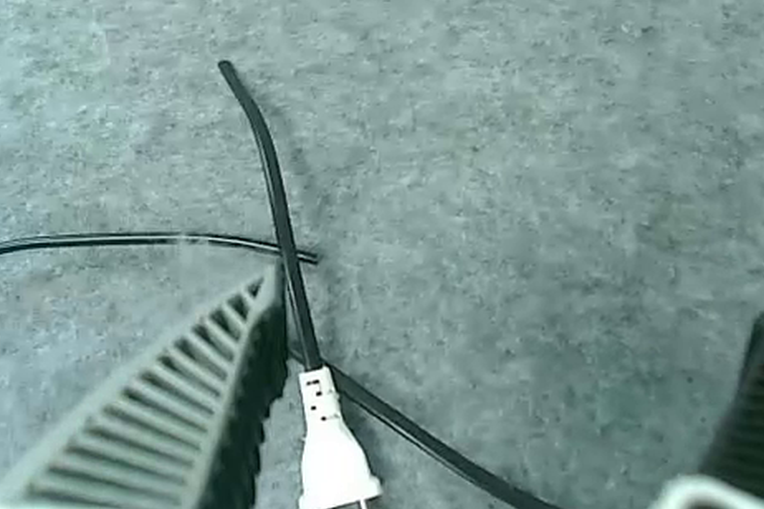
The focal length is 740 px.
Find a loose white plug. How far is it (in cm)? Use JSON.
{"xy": [336, 461], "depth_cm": 21.5}
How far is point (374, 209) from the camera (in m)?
0.256
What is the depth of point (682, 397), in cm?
22.7
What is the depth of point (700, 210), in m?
0.249
